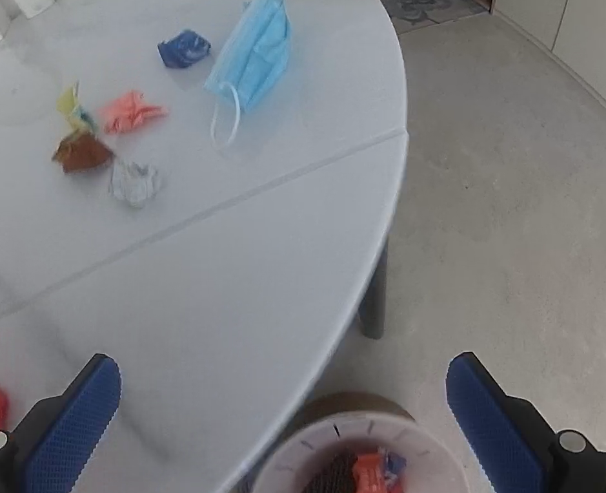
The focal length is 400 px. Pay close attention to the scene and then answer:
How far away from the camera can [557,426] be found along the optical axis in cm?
79.3

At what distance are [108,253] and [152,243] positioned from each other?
0.129 feet

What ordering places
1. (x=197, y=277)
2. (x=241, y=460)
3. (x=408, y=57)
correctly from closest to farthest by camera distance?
(x=241, y=460) < (x=197, y=277) < (x=408, y=57)

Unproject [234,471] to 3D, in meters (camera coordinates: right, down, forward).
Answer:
(-0.039, 0.133, 0.206)

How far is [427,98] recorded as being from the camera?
52.02 inches

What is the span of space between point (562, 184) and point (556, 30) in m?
0.77

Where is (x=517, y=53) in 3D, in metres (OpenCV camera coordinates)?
(0.950, -0.836, 1.414)

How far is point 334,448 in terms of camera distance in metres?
0.53

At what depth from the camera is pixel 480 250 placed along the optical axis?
103.9cm

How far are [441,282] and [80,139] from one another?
0.92m

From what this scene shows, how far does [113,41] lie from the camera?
44.2cm

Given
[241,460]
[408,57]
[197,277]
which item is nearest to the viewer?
[241,460]

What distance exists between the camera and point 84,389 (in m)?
0.08

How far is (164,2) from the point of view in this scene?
0.47 metres

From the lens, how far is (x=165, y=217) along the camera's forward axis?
29.3 centimetres

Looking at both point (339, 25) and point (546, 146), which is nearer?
point (339, 25)

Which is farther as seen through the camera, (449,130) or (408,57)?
(408,57)

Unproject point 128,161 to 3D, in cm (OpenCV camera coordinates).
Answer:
(-15.5, -7.6, 32.6)

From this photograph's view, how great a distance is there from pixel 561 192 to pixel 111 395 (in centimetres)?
136.1

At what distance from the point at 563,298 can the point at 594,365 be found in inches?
8.54

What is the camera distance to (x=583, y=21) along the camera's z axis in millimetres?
1097

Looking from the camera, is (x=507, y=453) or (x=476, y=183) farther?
(x=476, y=183)

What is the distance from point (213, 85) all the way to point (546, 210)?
114.4 centimetres
